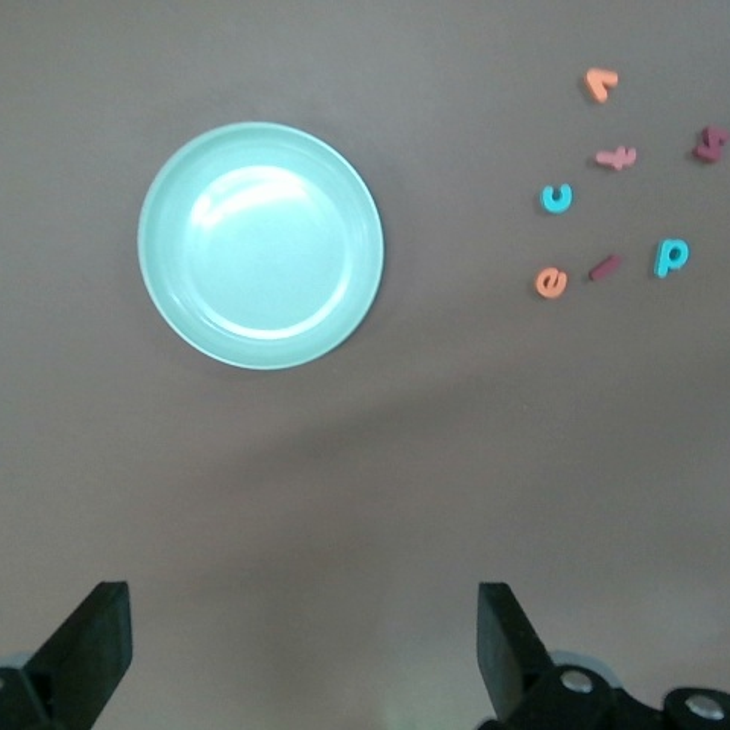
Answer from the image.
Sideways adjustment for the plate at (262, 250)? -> About 5.8 centimeters to the left, I think.
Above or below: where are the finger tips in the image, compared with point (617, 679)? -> The finger tips appear above point (617, 679) in the image.
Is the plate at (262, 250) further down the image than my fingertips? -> No.
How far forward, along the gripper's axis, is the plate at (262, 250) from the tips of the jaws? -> 34.7 centimeters along the approach axis.
